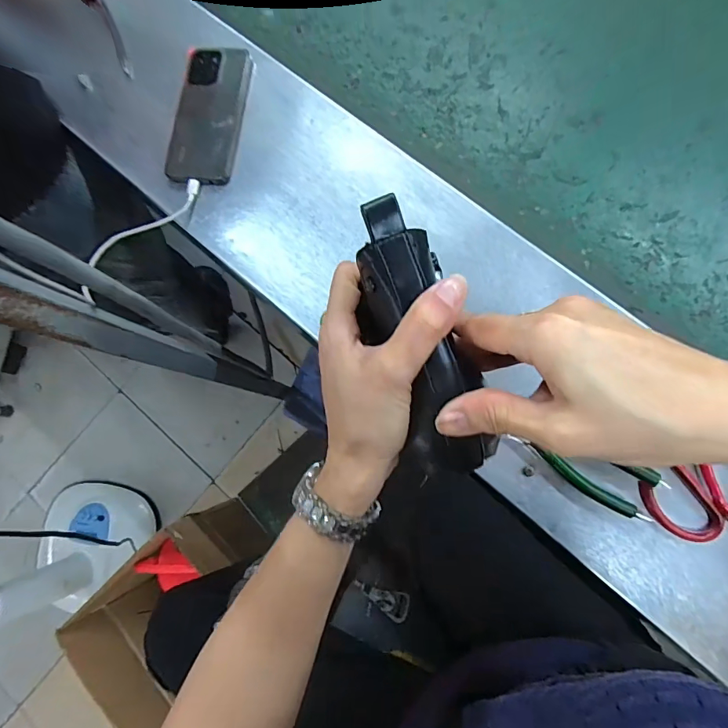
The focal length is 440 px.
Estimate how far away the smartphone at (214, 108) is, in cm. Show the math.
Edges: (231, 48), (201, 184)
Actual size parallel to the image plane ≈ 16.7 cm
Size in pixels = √((231 − 201)² + (184 − 48)²) = 139 px
Depth = focal length × actual size ÷ size in pixels = 440 × 16.7 ÷ 139 = 52.9 cm
